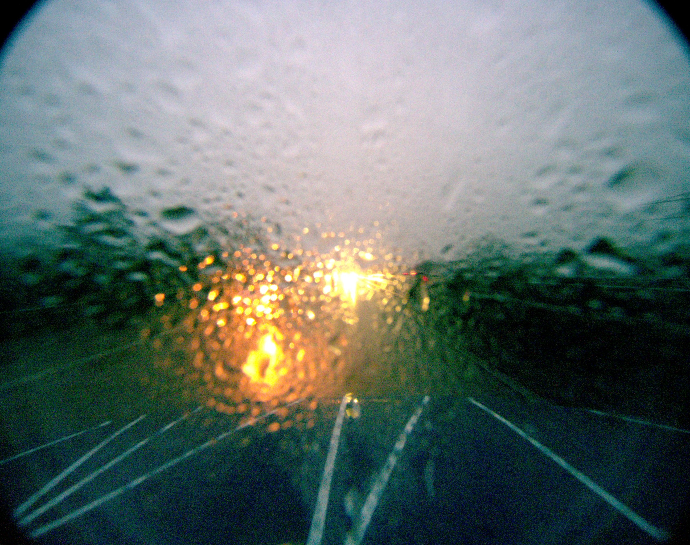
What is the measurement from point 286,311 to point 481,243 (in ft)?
220

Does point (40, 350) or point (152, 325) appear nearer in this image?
point (40, 350)

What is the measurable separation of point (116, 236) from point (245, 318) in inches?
1929

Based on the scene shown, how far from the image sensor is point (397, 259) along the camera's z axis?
365 centimetres

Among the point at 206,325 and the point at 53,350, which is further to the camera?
the point at 206,325

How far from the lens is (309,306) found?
12194 millimetres

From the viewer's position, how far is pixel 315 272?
244 ft

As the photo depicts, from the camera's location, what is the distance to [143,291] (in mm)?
13485

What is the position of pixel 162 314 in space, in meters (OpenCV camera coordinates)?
(-8.50, 1.79, 11.20)

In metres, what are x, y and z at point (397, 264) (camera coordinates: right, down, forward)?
(0.73, -0.16, 3.48)

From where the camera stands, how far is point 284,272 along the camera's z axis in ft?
183

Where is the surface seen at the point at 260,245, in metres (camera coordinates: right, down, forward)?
(-14.09, -4.84, 39.70)

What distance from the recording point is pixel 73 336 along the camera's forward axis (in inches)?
290

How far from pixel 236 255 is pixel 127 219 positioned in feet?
69.9

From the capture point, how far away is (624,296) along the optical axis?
4.06m

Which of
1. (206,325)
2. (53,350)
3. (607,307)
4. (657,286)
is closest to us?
(607,307)

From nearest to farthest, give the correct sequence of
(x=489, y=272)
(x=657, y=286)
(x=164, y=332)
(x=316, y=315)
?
1. (x=164, y=332)
2. (x=316, y=315)
3. (x=657, y=286)
4. (x=489, y=272)

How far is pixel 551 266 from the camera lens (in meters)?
27.1

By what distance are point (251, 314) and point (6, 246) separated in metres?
21.6

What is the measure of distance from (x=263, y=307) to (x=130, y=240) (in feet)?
155

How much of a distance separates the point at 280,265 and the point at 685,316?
58.0 m

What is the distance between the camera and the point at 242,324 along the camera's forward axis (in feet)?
28.0

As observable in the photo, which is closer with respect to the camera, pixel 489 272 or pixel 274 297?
pixel 274 297
